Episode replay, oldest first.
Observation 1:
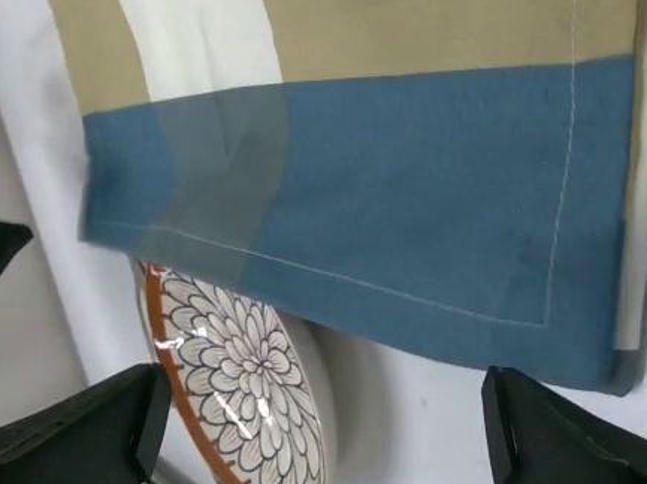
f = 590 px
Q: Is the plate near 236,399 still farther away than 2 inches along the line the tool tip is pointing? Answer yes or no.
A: yes
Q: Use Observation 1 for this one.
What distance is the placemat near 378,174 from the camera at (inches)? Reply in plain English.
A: The camera depth at the placemat near 378,174 is 10.0 inches.
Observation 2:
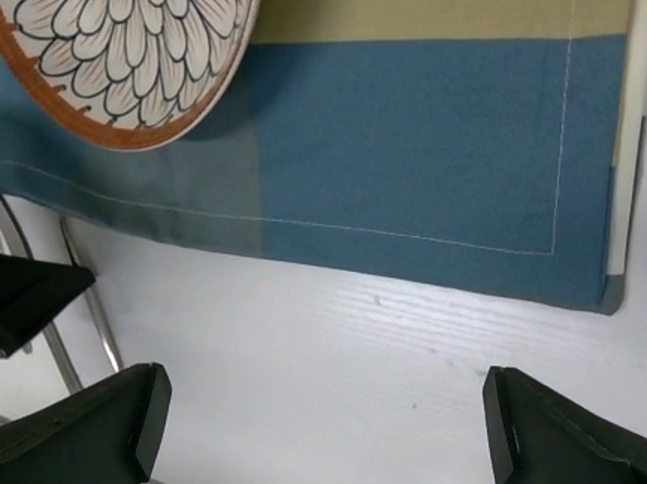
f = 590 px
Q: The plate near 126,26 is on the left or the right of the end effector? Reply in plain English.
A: With respect to the fingers, the plate near 126,26 is located on the left.
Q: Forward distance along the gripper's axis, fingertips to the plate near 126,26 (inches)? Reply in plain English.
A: The remaining forward travel before the fingers are even with the plate near 126,26 is 9.2 inches.
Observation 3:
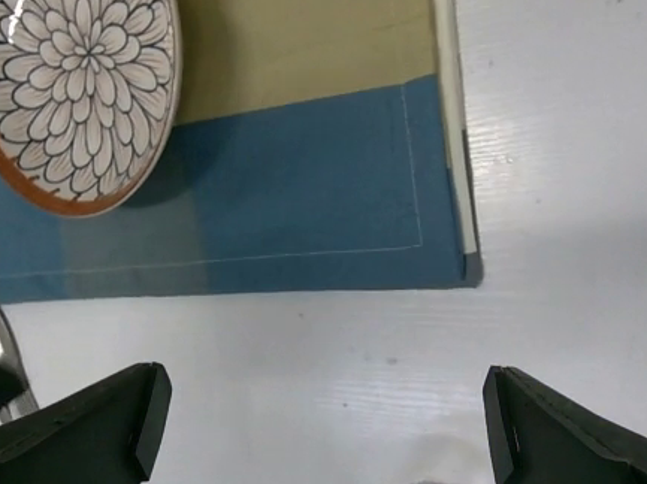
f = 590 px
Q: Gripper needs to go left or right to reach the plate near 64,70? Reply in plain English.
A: To line up with the plate near 64,70, the gripper must shift left.
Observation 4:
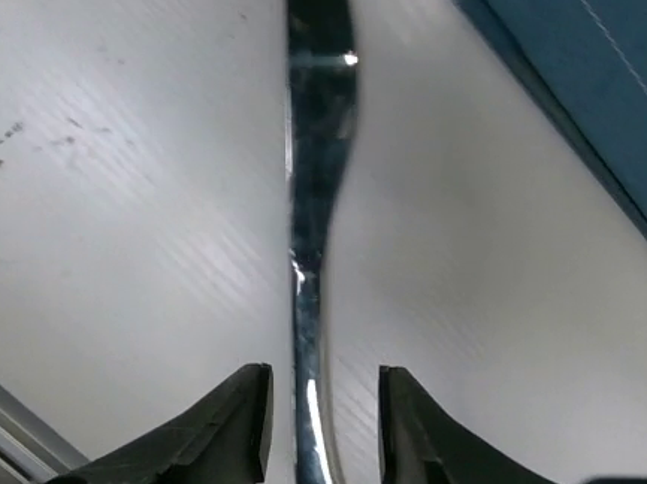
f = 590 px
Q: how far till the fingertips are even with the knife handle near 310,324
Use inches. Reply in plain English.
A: The approach-axis offset between the TCP and the knife handle near 310,324 is 1.9 inches.
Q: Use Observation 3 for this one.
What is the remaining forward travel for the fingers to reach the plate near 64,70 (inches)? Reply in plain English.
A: In the gripper's forward direction, the gap from the tips to the plate near 64,70 measures 11.4 inches.
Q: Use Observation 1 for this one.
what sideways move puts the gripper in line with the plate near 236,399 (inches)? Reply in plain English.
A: The off-center distance of the plate near 236,399 from the gripper centerline is 3.0 inches left.
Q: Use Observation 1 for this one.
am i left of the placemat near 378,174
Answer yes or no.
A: yes
